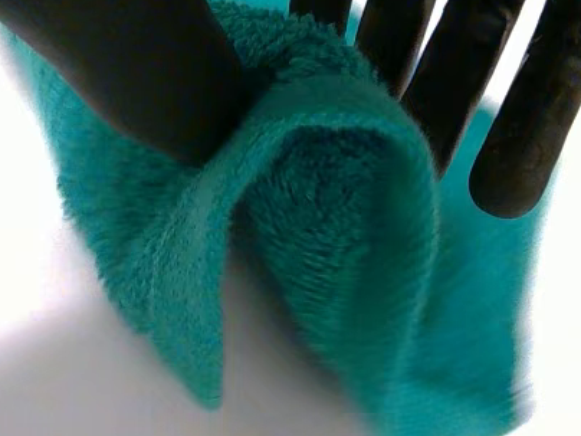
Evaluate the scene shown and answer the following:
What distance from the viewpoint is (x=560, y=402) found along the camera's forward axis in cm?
19.2

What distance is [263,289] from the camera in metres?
0.171

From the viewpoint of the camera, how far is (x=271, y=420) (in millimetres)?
152

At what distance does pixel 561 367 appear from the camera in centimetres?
20.3

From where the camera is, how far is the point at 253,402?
15.3 centimetres

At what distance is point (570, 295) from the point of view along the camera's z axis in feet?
0.758

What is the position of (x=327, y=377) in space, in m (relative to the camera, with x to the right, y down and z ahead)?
(0.011, 0.046, 0.164)

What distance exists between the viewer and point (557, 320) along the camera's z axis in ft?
0.715

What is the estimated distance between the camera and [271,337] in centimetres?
16.4

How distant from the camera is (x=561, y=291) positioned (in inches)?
9.06
